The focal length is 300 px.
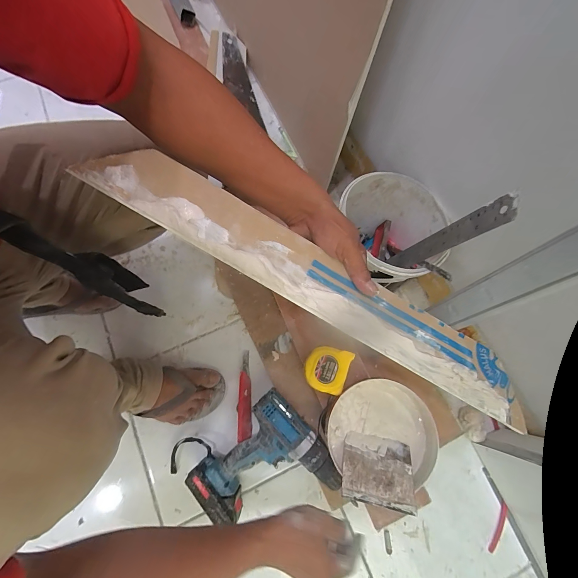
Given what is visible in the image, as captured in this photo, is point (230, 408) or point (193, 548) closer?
point (193, 548)

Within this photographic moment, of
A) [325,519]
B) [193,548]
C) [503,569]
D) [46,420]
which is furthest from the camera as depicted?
[503,569]

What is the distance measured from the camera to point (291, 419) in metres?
0.505

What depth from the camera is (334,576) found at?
0.344 m

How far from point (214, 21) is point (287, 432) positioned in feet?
3.576

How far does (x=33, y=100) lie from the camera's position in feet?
2.542

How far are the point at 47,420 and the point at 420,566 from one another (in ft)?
2.054

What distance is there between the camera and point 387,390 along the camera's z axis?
532 millimetres

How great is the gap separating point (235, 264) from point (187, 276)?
0.376m

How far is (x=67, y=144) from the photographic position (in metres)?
0.385

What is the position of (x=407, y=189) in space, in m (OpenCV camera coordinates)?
(0.201, -0.169, 0.502)

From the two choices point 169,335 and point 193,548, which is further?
point 169,335

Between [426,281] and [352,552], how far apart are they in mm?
459

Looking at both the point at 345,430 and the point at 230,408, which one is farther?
the point at 230,408

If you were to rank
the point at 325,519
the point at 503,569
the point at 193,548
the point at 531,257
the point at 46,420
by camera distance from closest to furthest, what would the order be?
the point at 46,420
the point at 531,257
the point at 193,548
the point at 325,519
the point at 503,569

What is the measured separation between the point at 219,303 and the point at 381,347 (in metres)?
0.401

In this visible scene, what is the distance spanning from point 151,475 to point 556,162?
2.761ft

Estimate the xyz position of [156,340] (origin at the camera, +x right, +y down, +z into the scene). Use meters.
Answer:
(-0.275, 0.106, 0.615)

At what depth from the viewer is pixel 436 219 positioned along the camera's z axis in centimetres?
49.4

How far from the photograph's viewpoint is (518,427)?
348mm

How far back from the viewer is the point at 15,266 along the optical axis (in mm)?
356

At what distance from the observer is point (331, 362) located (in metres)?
0.514

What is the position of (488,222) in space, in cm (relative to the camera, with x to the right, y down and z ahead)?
(21.6, -7.2, 32.1)
